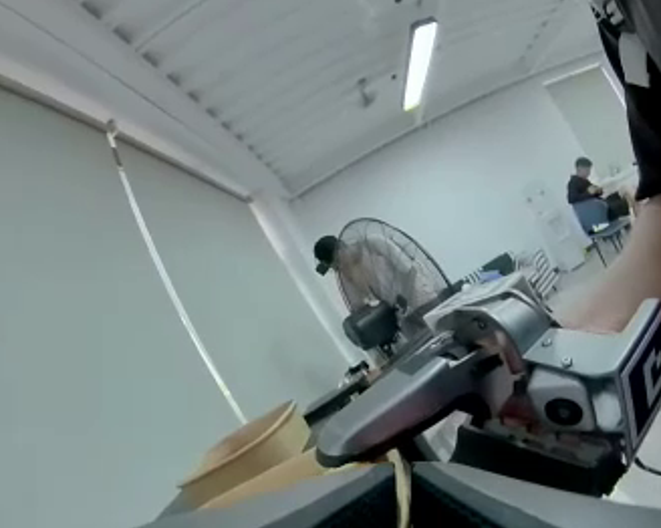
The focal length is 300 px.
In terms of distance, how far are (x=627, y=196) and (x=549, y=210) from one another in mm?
1039

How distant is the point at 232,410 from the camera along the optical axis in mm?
1222

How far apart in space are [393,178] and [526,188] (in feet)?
5.786

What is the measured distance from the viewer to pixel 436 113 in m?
3.647

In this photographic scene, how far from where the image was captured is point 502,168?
3.530 meters

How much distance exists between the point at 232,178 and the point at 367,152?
1.858 metres

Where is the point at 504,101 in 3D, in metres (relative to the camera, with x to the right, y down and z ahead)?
(2.242, -2.333, 3.562)

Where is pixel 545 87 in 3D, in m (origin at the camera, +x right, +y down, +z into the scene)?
(2.874, -2.690, 3.452)

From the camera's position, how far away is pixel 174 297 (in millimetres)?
1326

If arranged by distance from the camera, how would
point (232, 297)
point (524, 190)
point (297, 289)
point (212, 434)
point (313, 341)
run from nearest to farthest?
point (212, 434), point (232, 297), point (313, 341), point (297, 289), point (524, 190)

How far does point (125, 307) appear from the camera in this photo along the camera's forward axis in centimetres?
103.3

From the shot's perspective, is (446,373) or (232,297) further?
(232,297)

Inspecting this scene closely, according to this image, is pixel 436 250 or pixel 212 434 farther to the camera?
pixel 436 250

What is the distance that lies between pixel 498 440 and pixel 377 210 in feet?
12.445

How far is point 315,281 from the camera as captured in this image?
119.46 inches

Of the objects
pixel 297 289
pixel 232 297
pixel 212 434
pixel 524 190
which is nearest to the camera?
pixel 212 434

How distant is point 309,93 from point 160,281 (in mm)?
2107

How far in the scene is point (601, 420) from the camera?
91mm

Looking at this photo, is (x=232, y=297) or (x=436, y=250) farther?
(x=436, y=250)

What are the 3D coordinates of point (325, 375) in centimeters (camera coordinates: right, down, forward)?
(-6.2, 88.8, 233.9)

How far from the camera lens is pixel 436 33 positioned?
6.144 ft

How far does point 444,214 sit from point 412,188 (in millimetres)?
527

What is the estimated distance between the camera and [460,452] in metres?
0.165
